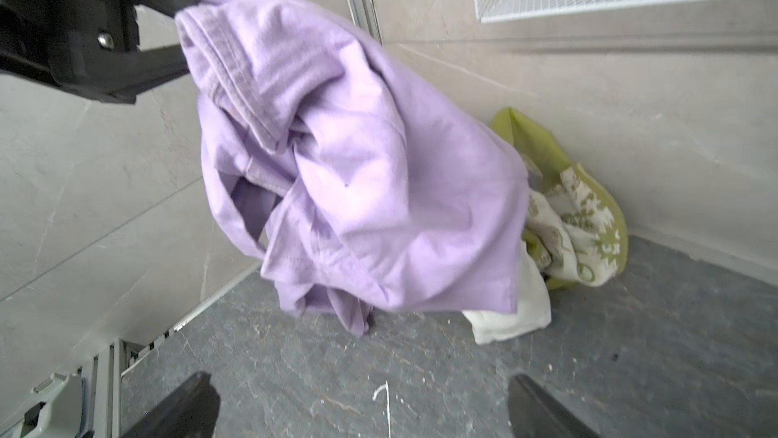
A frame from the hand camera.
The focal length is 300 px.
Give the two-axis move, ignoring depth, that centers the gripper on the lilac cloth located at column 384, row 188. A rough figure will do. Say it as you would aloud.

right: one centimetre and up: three centimetres

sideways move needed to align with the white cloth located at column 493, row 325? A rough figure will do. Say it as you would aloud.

right: fifteen centimetres

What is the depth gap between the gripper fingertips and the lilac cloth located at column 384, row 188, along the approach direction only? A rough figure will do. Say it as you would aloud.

eight centimetres

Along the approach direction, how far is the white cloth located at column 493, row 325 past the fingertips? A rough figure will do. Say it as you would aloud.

nineteen centimetres

